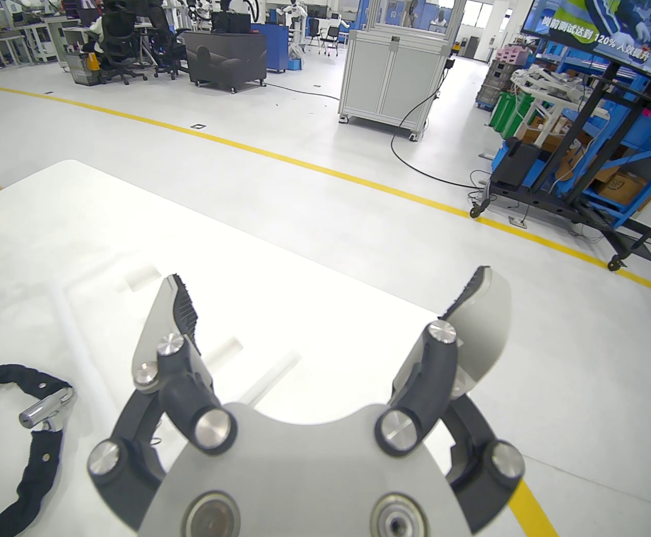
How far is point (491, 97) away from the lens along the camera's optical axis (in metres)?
4.105

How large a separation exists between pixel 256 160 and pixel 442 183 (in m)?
1.536

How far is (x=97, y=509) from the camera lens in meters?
0.209

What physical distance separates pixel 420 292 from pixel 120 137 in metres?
2.825

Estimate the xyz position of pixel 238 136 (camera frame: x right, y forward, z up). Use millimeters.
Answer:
(-833, 2245, 1234)

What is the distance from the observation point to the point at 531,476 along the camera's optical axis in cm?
74.5

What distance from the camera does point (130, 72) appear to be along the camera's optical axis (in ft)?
11.193

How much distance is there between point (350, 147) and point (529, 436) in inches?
91.35

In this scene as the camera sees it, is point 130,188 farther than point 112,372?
Yes

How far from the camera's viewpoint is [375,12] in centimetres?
219.5

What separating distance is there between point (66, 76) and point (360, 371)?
6522 mm

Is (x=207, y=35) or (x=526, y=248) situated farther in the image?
(x=207, y=35)

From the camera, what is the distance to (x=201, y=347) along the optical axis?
30.5 cm

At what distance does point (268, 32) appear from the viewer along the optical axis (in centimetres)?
371.2

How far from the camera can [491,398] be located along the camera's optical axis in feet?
2.985

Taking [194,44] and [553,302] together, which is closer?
[553,302]

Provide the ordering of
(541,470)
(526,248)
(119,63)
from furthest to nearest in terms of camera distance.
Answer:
(119,63)
(526,248)
(541,470)

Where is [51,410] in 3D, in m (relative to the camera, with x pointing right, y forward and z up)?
(-0.317, 0.252, -0.166)

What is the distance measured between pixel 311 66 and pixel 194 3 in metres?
2.431

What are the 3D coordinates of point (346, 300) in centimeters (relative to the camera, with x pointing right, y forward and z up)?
(3.1, 40.0, -5.3)

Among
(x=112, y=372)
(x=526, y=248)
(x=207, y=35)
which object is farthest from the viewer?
(x=207, y=35)

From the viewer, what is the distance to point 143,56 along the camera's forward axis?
3.616 m

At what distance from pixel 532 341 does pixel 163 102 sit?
4.156 m
